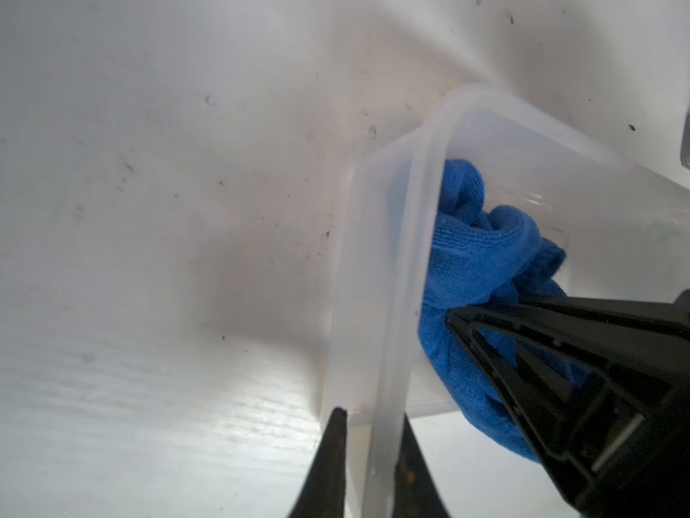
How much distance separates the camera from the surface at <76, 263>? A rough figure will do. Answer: 10 centimetres
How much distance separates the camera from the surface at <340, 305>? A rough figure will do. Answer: 13 centimetres
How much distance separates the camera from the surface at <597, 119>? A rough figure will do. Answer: 20 centimetres
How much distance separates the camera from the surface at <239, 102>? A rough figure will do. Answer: 11 centimetres
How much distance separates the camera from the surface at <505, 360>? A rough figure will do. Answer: 11 centimetres
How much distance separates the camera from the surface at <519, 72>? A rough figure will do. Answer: 16 centimetres
